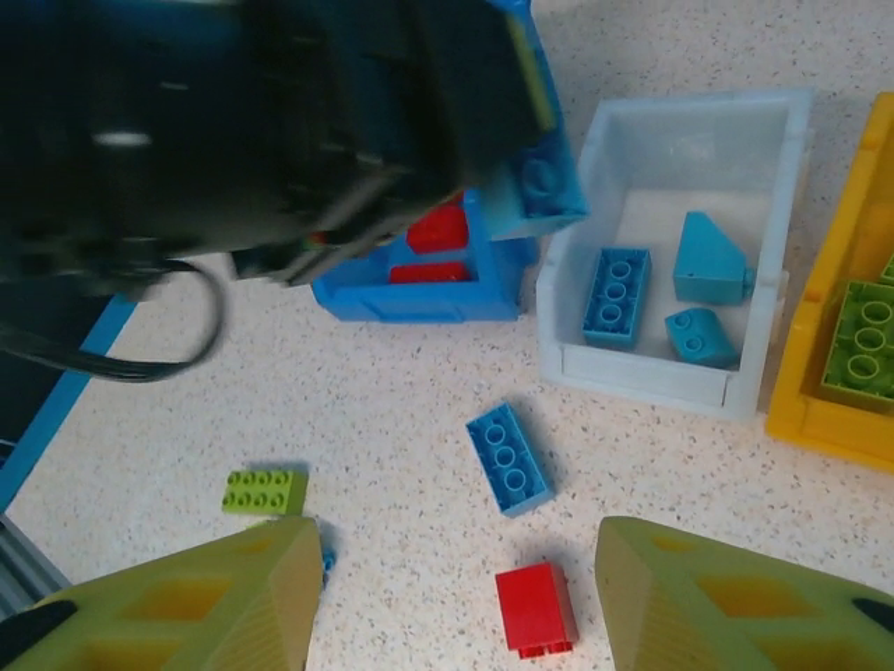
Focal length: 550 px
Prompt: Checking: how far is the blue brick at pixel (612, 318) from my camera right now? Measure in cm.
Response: 35.5cm

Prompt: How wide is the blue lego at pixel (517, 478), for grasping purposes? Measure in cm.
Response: 3.1cm

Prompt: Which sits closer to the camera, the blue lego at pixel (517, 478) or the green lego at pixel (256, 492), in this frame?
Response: the blue lego

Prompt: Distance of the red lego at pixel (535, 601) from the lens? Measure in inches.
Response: 11.3in

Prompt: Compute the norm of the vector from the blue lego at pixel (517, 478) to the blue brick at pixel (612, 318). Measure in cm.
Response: 12.0cm

